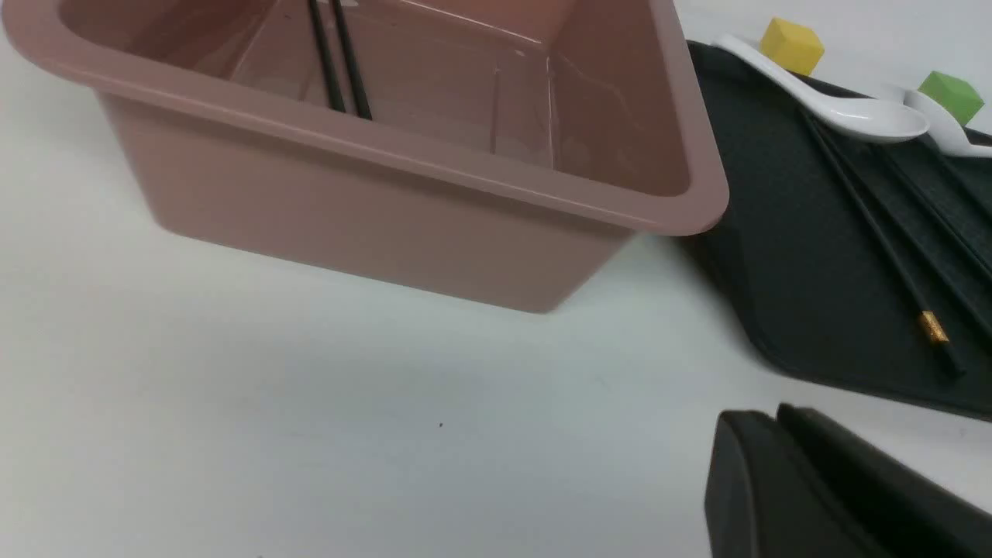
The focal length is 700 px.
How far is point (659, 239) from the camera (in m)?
0.361
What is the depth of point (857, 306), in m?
0.354
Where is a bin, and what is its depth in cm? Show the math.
Pixel: (394, 204)
Endpoints: (126, 156), (718, 156)
Apparent size = 718 − 126 = 592 px
Real size ≈ 19.6 cm
Distance from the camera = focal length × real size ÷ apparent size = 700 × 19.6 ÷ 592 = 23.2 cm
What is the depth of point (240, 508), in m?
0.206
